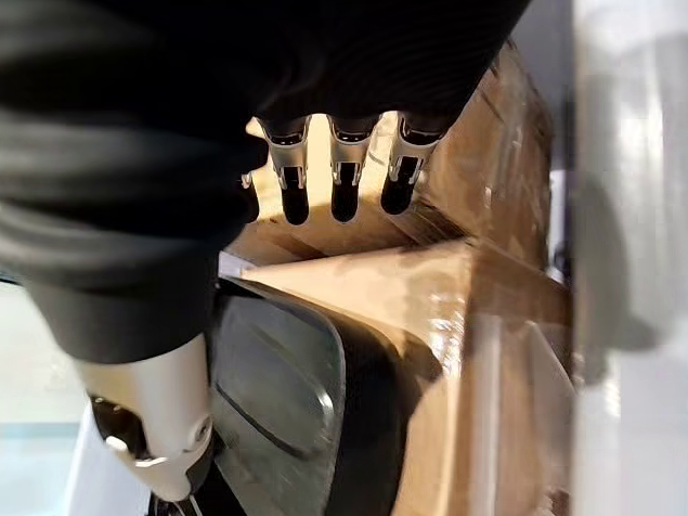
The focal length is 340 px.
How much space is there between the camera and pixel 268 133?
12.0 centimetres

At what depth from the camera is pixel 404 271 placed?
236 millimetres

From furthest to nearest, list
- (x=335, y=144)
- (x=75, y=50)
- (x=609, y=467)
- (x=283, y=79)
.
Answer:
(x=609, y=467), (x=335, y=144), (x=283, y=79), (x=75, y=50)

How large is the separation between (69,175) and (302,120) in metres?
0.083

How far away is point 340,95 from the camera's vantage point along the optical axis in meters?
0.078

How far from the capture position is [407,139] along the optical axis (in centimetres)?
11.5

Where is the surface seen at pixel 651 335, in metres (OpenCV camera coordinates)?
(0.197, 0.050, 0.226)

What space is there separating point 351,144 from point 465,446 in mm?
151

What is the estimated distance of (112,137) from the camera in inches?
1.67

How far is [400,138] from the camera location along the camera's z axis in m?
0.120

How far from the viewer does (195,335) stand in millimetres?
67

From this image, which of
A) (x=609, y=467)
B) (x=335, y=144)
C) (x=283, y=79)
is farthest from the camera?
(x=609, y=467)

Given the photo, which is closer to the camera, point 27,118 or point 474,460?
point 27,118

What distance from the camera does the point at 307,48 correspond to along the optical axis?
2.20 inches

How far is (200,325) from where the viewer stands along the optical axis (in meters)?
0.066

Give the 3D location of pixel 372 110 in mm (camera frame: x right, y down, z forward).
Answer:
(7, -35, 84)

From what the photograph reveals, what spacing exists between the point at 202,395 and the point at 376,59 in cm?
8.0

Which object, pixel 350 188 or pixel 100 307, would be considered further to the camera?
pixel 350 188

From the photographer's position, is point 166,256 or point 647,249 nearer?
point 166,256

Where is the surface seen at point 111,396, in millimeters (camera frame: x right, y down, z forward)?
(-46, 28, 65)

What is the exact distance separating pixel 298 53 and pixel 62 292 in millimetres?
52

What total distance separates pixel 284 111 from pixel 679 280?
0.273 meters

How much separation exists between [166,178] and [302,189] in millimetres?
115
